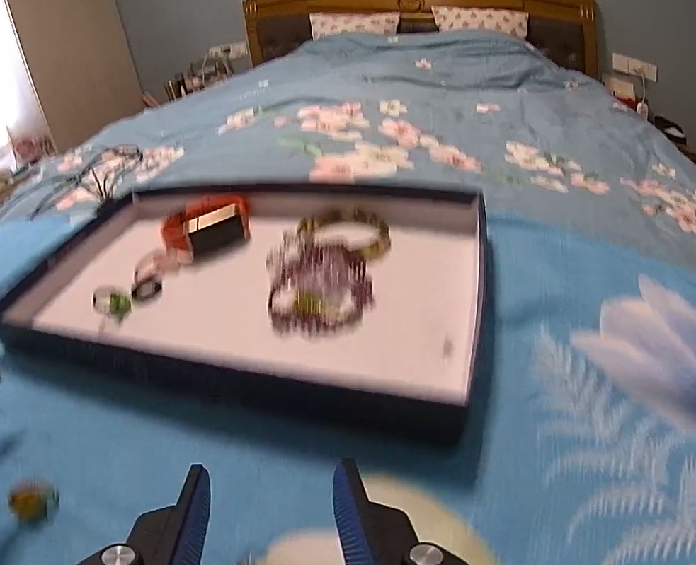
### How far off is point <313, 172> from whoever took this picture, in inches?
approx. 21.8 inches

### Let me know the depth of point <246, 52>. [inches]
approx. 90.2 inches

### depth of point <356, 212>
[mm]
approx. 315 millimeters

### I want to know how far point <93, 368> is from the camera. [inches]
approx. 8.1 inches

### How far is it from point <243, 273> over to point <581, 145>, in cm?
approx. 84.3 centimeters

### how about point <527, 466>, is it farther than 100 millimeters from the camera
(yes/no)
yes

